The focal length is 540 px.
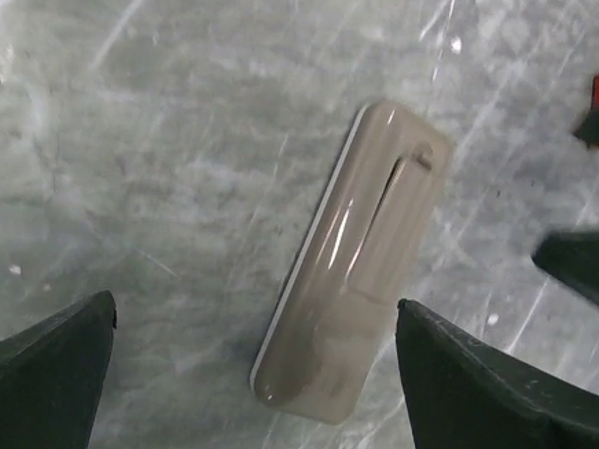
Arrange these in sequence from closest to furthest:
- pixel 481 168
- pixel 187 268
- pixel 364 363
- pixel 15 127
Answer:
pixel 15 127 < pixel 187 268 < pixel 364 363 < pixel 481 168

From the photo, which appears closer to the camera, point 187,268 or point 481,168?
point 187,268

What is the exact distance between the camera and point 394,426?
26.3 centimetres

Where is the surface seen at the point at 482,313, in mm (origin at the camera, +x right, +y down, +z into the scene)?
(97, 47, 287)

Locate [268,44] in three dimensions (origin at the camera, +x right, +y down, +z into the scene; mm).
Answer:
(-12, -67, 204)

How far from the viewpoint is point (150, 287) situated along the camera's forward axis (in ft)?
0.622

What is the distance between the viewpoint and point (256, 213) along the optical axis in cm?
20.9

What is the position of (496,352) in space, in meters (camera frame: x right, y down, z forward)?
(0.039, 0.025, 0.107)

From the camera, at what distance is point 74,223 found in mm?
174

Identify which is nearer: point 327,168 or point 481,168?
point 327,168

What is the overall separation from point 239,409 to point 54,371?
121 mm

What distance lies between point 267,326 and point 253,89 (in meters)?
0.093

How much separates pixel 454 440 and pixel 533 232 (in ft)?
0.740

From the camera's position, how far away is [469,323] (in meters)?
0.282

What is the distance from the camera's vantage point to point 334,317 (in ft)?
0.684

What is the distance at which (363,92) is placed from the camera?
0.753 ft

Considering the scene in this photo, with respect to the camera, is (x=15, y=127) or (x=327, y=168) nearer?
(x=15, y=127)

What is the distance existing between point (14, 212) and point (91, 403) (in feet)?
0.233

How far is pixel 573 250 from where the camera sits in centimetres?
15.9

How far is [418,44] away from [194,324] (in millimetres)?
155

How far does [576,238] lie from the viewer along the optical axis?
16.1 cm

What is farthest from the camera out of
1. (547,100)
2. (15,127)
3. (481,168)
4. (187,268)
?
(547,100)

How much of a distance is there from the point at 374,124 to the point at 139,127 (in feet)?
0.294
